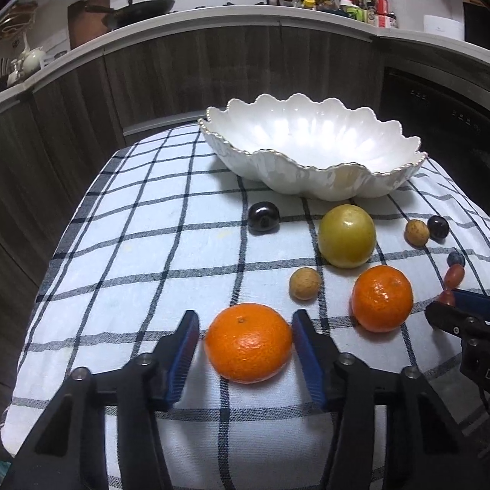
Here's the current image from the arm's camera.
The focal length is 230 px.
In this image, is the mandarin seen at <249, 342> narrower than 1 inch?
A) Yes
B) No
B) No

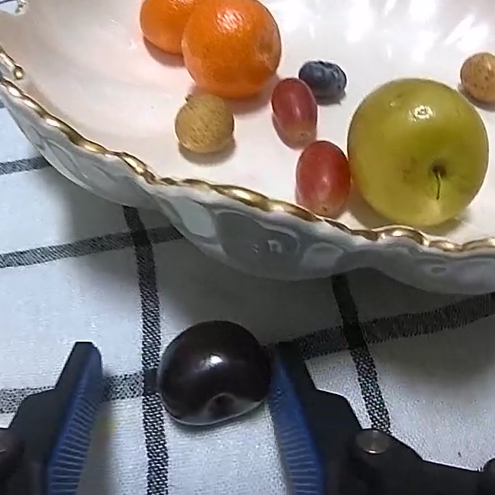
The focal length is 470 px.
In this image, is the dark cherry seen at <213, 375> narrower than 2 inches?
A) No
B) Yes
B) Yes

